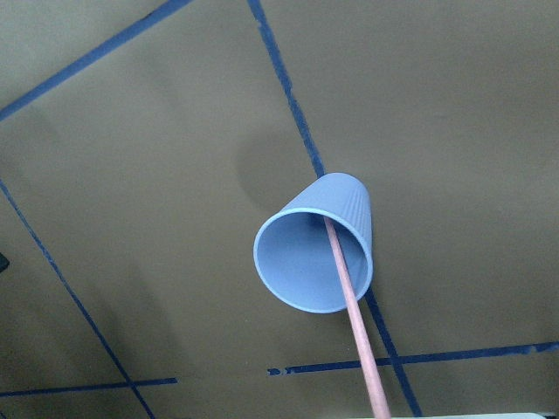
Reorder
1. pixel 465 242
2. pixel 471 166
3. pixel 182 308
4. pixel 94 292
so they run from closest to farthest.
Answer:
pixel 471 166, pixel 465 242, pixel 182 308, pixel 94 292

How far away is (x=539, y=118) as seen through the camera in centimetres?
29.0

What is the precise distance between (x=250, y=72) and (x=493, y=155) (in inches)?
8.12

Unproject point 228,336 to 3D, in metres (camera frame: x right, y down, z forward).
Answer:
(-0.063, 0.155, 0.488)

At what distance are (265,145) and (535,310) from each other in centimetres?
27.8

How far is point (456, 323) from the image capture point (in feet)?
1.244

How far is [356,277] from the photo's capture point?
0.297 meters

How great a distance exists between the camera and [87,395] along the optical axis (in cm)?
65.3

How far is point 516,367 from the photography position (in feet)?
1.241

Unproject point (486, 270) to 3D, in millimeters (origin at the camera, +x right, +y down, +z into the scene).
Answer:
(177, 54, 349)

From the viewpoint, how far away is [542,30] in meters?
0.268

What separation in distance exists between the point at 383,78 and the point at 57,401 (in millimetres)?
745

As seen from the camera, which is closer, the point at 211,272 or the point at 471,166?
the point at 471,166

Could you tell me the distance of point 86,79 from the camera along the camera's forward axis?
1.315 feet

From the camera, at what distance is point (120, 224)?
469 millimetres

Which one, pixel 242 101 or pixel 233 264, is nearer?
pixel 242 101

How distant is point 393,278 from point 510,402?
0.175 metres

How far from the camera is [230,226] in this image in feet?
1.375

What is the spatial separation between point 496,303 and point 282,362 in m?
0.244

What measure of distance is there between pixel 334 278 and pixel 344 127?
12.6 centimetres

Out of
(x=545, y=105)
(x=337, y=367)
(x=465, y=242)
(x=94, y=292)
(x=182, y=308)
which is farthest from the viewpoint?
(x=94, y=292)

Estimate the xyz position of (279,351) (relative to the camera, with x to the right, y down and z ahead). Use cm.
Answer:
(-0.2, 16.7, 47.1)
